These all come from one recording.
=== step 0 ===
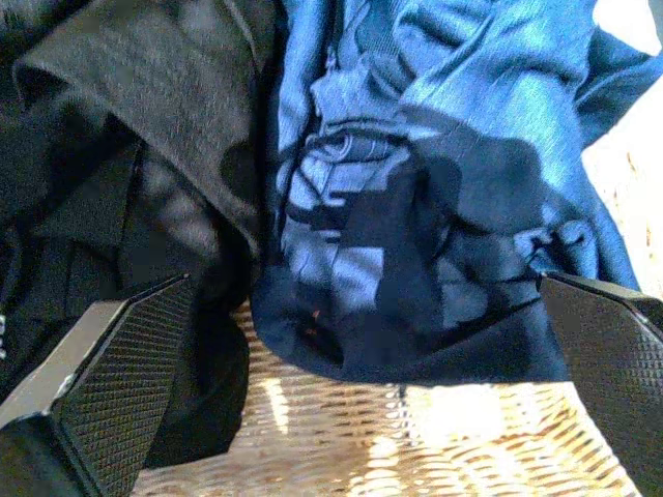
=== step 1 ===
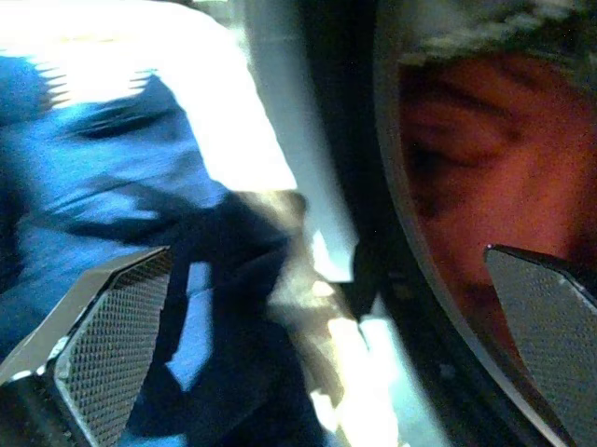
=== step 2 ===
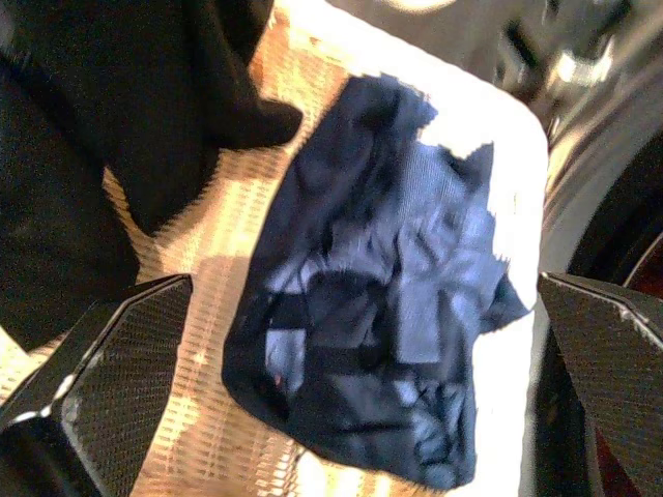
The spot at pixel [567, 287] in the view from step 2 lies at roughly 9.0 centimetres from the camera.
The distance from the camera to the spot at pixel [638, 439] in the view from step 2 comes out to 7.4 centimetres.
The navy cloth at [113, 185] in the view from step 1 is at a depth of 16.0 centimetres.
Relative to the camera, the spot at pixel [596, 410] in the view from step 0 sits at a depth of 8.6 centimetres.
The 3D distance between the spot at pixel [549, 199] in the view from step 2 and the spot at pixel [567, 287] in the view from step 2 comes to 14.8 centimetres.
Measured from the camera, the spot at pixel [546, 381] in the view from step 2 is 22.5 centimetres away.
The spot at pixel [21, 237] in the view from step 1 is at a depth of 14.9 centimetres.
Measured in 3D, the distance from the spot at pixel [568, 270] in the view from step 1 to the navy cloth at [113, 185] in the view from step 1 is 16.3 centimetres.
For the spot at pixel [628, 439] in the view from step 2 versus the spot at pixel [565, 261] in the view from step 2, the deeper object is the spot at pixel [565, 261] in the view from step 2.
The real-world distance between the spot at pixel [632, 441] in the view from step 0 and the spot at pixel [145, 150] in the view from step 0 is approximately 18.1 centimetres.
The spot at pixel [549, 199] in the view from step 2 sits 21.8 centimetres from the camera.
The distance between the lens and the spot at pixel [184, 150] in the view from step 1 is 16.6 centimetres.
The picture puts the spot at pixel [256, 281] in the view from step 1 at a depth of 16.4 centimetres.
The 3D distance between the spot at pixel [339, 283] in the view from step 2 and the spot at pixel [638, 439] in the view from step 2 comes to 15.0 centimetres.
